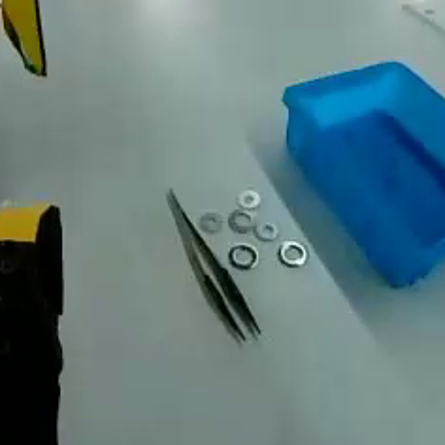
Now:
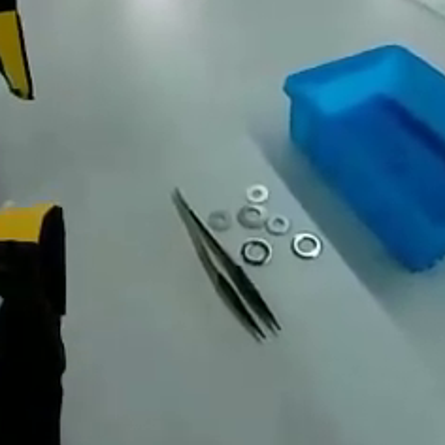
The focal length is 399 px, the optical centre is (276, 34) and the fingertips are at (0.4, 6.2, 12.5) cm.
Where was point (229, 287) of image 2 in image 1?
[215, 290]
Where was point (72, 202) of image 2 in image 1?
[68, 200]
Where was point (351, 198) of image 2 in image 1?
[341, 211]
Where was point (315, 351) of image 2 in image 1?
[298, 359]
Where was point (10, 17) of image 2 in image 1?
out of view
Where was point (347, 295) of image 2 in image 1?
[330, 305]
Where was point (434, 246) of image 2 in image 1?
[418, 264]
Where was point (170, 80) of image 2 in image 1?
[175, 77]
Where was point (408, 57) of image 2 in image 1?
[408, 75]
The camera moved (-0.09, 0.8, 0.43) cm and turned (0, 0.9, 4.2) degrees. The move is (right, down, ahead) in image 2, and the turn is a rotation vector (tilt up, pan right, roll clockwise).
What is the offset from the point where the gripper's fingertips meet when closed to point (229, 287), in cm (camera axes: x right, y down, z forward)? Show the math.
Match in image 1: (215, 290)
Lens distortion: too large to triangulate
Estimated depth ≈ 19.5 cm
Right of the camera ≈ -2.6 cm
Down from the camera ≈ 14.5 cm
From the fingertips = (right, down, depth) − fingertips = (-2.6, 14.5, 19.5) − (0.4, 6.2, 12.5) = (-3.0, 8.3, 7.0) cm
Between the fingers? no
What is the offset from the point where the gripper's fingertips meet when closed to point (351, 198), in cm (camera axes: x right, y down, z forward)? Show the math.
Match in image 1: (341, 211)
Lens distortion: too large to triangulate
Estimated depth ≈ 25.0 cm
Right of the camera ≈ 5.1 cm
Down from the camera ≈ 11.1 cm
From the fingertips = (right, down, depth) − fingertips = (5.1, 11.1, 25.0) − (0.4, 6.2, 12.5) = (4.7, 4.9, 12.5) cm
Between the fingers? no
